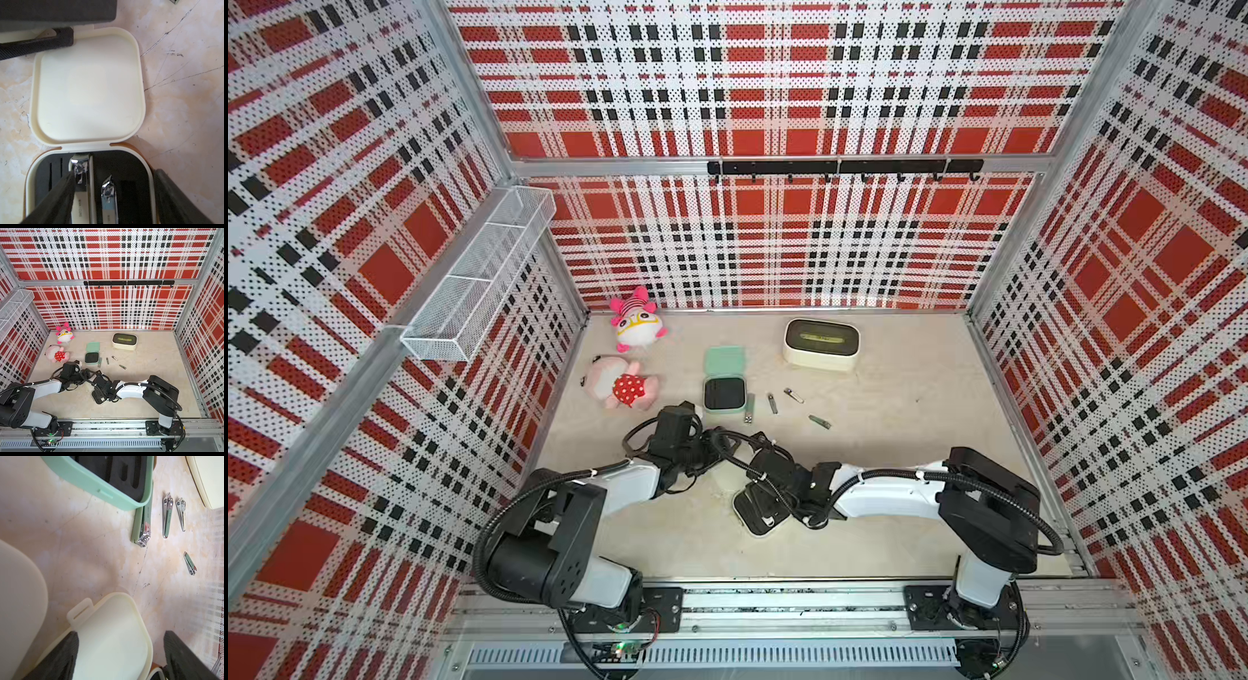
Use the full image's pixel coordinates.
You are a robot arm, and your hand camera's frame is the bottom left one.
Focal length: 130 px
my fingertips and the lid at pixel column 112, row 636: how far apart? 0.037 m
